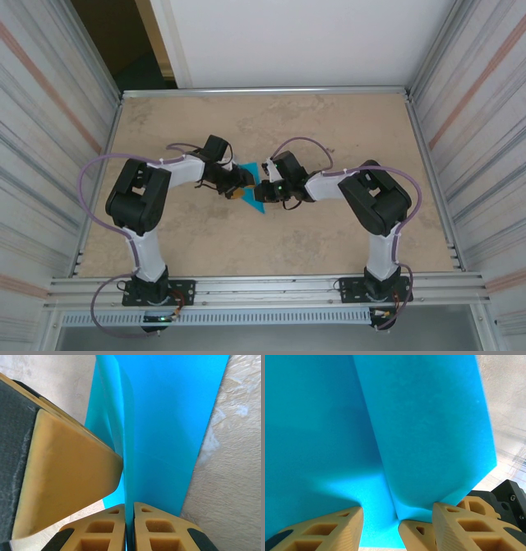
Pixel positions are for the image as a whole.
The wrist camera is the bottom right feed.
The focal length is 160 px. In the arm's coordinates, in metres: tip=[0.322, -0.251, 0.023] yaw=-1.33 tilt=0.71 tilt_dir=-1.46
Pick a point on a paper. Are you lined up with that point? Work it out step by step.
Paper: at (428, 428)
Going straight down, the gripper lands at: (382, 497)
Offset right in the image ≈ 0.019 m
Offset up in the image ≈ 0.048 m
Image right, in the arm's axes = (cos(yaw), sin(yaw)) = (cos(-1.33), sin(-1.33)) = (0.238, -0.971)
Image up, in the arm's axes = (-sin(yaw), cos(yaw)) = (0.971, 0.238)
Move = offset right × image right + offset up × image up = 0.019 × (0.238, -0.971) + 0.048 × (0.971, 0.238) = (0.051, -0.007) m
Goal = tip + move = (0.322, -0.251) + (0.051, -0.007) = (0.373, -0.258) m
Length of the move = √(0.051² + (-0.007)²) = 0.051 m
Lined up (within 0.02 m)? 0.051 ≥ 0.02, so no
